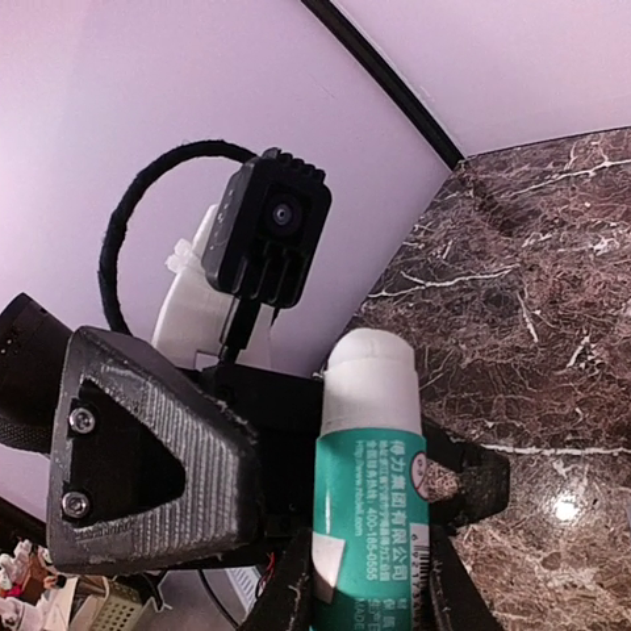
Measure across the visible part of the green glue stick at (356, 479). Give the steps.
True span: about 2.2 cm
Edges: (314, 479), (425, 479)
Span in pixels = 425 - 314 = 111 px
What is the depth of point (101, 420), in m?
0.10
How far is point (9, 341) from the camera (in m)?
0.15
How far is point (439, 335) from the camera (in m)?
0.57
